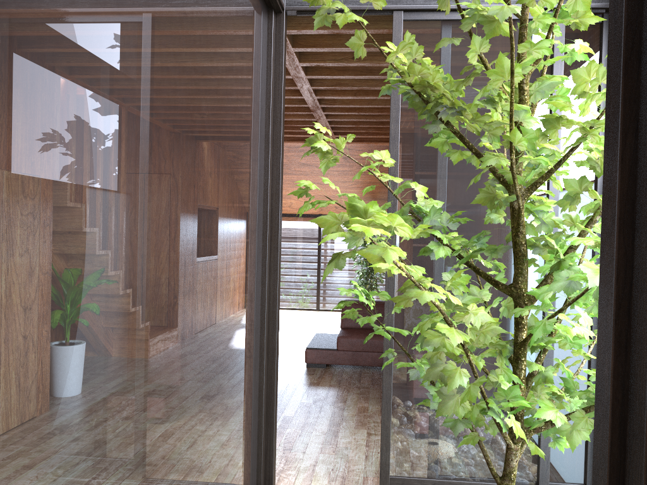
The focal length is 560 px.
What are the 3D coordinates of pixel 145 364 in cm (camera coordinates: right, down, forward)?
(-45, 28, 134)

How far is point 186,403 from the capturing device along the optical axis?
1634mm

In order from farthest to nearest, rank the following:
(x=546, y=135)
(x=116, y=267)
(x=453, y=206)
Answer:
1. (x=453, y=206)
2. (x=546, y=135)
3. (x=116, y=267)

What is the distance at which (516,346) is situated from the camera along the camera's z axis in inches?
61.9

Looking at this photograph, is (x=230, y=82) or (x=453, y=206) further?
(x=453, y=206)

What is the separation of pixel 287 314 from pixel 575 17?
7.29 meters

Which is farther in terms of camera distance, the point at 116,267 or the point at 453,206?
the point at 453,206

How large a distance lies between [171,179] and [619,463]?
3.99ft

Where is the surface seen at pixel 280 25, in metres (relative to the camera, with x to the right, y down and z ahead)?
(-0.24, -1.03, 2.61)

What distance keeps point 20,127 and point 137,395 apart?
0.69 m

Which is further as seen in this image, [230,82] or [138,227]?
[230,82]

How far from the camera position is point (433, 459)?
2.61m

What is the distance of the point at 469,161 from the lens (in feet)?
5.67

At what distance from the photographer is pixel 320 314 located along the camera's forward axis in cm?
860

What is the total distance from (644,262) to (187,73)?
1.35m

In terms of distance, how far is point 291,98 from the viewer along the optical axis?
14.4 ft

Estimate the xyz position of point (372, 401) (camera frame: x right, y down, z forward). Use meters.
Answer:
(0.30, 1.16, 4.16)

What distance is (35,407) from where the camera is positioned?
0.91 m

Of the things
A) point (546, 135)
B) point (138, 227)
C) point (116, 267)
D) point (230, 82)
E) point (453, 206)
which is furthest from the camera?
point (453, 206)

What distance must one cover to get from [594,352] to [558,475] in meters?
0.60

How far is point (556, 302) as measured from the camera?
2.60 meters

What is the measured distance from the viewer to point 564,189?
102 inches

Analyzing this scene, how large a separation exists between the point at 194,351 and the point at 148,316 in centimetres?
37
